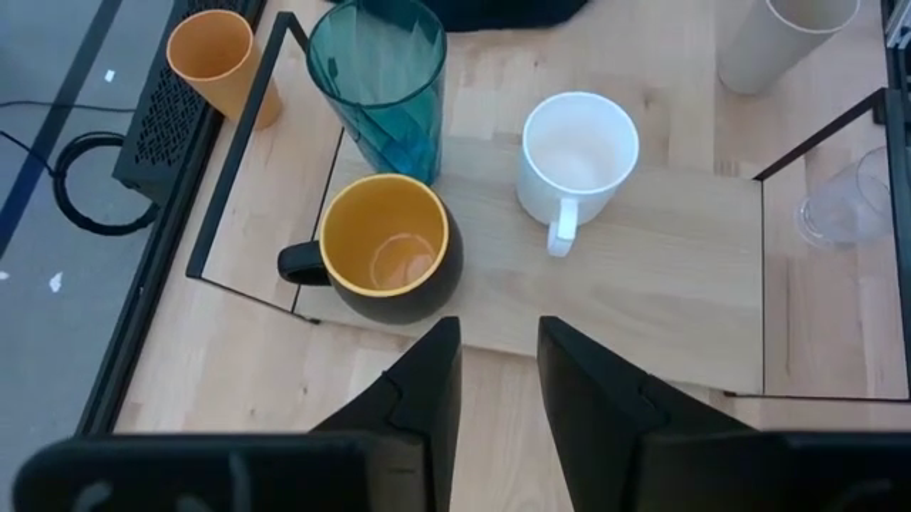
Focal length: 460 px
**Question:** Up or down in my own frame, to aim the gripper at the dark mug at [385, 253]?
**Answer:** Down

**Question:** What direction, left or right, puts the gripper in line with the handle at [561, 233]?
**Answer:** Right

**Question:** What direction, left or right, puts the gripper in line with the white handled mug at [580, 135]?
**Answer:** Right

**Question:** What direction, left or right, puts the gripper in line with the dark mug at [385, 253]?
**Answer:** Left

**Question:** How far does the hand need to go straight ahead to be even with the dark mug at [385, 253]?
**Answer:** 28.5 cm

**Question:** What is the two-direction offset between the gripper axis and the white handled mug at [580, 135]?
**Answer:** 8.2 cm right / 2.5 cm up

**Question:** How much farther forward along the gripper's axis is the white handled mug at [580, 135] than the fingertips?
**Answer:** 27.1 cm

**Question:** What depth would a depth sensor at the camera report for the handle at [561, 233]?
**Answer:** 33.0 cm

